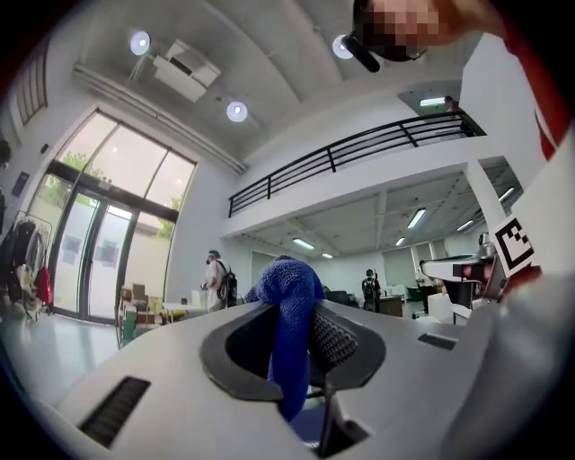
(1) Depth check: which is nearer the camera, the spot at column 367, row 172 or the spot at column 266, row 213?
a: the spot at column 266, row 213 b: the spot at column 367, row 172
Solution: b: the spot at column 367, row 172
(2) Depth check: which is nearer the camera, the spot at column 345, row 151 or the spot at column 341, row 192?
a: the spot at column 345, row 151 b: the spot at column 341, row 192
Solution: b: the spot at column 341, row 192
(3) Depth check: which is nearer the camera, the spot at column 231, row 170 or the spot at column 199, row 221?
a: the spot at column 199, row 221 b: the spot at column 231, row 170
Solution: a: the spot at column 199, row 221
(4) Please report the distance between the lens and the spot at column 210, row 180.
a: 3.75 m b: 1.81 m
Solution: a: 3.75 m
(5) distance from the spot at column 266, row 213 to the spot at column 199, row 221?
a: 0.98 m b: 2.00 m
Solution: b: 2.00 m
